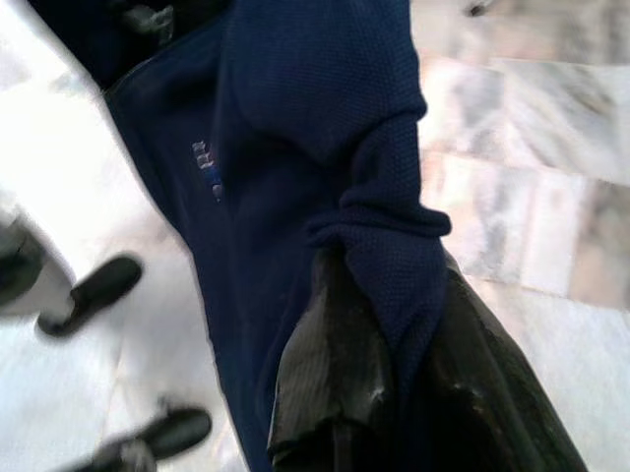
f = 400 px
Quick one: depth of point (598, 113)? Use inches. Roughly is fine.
~39 inches
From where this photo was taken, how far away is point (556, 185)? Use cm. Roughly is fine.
~91 centimetres
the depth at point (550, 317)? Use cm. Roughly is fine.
~82 centimetres
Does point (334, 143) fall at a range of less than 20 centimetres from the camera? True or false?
true
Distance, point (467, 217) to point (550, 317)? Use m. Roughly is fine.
~0.26 metres
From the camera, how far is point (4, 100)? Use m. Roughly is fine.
~0.80 metres
